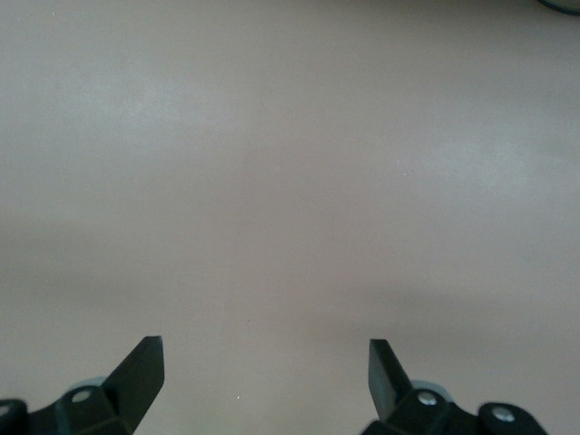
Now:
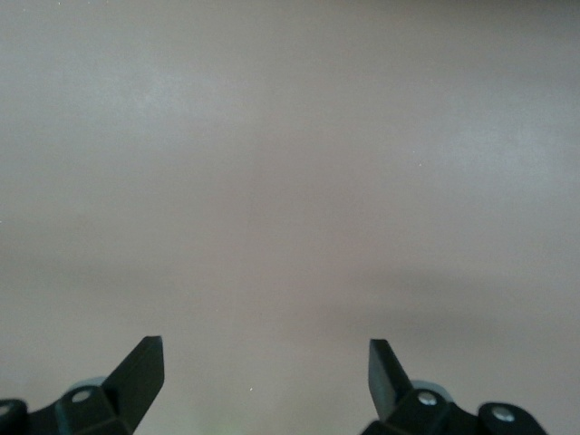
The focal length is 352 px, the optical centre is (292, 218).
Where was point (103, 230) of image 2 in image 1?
[92, 236]
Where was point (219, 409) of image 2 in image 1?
[206, 418]
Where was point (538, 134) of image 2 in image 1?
[515, 146]
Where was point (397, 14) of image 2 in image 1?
[381, 31]
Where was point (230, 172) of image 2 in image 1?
[220, 180]
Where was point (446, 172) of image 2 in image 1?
[429, 181]
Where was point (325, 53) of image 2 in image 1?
[313, 67]
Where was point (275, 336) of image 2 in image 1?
[263, 343]
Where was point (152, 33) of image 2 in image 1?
[145, 44]
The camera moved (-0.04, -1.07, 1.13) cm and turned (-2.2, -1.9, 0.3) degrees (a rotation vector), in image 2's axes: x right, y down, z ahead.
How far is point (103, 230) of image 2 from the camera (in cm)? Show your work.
Same point in image 1: (92, 236)
Lens distortion: small
Corrected for the turn = (92, 236) rotated by (2.2, 1.9, -0.3) degrees = (107, 223)
Shift in y = 223 - 230 = -7 px, too small to triangulate
Depth ≈ 58.5 cm
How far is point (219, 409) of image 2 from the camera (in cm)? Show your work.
Same point in image 1: (206, 418)
Lens distortion: small
Corrected for the turn = (206, 418) rotated by (2.2, 1.9, -0.3) degrees = (221, 400)
Shift in y = 400 - 409 = -9 px, too small to triangulate
Depth ≈ 63.0 cm
